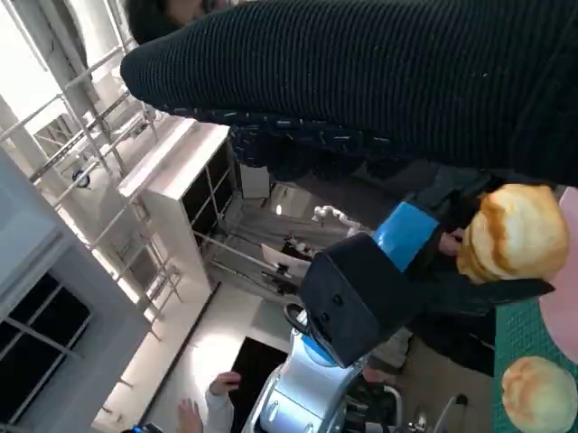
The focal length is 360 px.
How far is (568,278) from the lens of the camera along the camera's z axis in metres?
0.28
